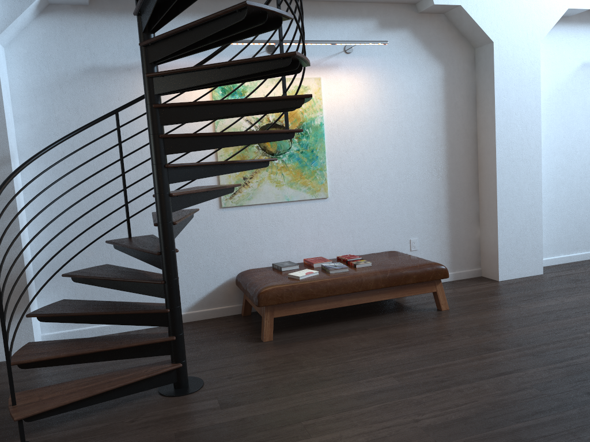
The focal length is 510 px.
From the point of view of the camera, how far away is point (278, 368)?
363 centimetres

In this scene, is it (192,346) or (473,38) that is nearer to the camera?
(192,346)

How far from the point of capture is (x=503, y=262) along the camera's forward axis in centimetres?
559

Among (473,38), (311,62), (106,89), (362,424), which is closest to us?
(362,424)

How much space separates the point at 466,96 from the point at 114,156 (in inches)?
147

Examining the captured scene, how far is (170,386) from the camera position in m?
3.43

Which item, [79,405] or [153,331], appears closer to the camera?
[79,405]

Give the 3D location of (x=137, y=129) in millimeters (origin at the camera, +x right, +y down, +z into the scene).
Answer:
(-1416, -821, 4592)

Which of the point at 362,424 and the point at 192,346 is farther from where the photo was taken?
the point at 192,346

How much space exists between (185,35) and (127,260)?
2.47 m

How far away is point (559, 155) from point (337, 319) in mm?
3524

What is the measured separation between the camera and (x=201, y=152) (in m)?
4.78

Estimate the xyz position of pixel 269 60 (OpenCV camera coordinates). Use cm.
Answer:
(-14, -90, 287)

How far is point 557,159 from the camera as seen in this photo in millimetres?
6060

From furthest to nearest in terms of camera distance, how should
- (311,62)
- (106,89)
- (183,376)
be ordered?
(311,62) > (106,89) > (183,376)

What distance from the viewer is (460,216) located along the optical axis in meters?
5.72

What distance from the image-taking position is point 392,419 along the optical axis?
111 inches

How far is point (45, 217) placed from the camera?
4.43 m

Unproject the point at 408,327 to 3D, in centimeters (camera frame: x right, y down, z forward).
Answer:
(95, 90, 431)

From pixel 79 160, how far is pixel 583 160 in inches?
222

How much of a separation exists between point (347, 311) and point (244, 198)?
1.47 m

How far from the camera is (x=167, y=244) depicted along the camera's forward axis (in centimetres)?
327

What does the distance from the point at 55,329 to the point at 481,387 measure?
3555mm
